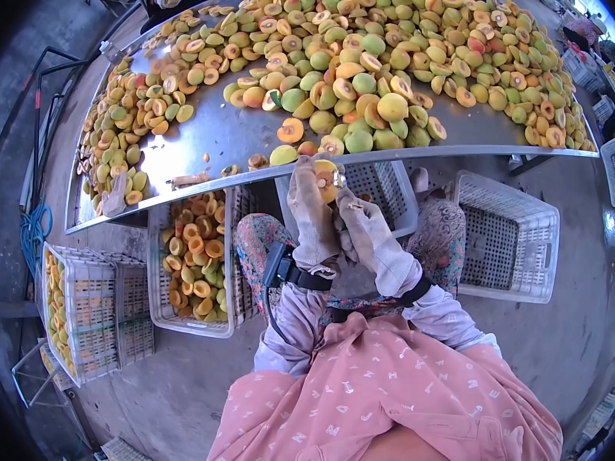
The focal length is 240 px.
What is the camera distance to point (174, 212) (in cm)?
82.4

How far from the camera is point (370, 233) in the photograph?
29.2cm

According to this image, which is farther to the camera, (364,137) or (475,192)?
(475,192)

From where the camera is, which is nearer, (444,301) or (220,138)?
(444,301)

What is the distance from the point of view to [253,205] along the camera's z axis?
0.886 meters

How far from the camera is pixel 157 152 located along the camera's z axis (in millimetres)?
591

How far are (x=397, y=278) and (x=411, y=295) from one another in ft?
0.126

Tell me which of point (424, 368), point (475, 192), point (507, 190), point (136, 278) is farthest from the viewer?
point (136, 278)

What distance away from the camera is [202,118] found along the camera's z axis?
583mm

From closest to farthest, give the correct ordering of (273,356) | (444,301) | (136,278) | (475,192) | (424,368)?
(424,368) → (444,301) → (273,356) → (475,192) → (136,278)

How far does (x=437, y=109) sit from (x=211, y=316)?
3.008ft

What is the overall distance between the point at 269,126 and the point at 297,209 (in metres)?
0.329

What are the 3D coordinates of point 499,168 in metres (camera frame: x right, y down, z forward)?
(0.886, -0.286, 0.801)

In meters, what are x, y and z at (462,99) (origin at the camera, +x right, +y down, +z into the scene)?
(0.394, -0.339, 0.440)

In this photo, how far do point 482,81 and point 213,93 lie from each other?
803 mm

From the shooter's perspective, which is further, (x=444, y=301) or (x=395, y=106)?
(x=395, y=106)

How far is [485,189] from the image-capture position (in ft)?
1.984

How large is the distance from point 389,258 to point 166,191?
0.587 m

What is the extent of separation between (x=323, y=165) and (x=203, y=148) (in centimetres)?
40.8

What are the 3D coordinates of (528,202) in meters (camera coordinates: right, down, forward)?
(0.773, -0.097, 0.549)

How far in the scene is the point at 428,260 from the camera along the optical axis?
0.411m

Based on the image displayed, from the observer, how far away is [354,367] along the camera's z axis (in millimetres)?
256

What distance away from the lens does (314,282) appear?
332 mm
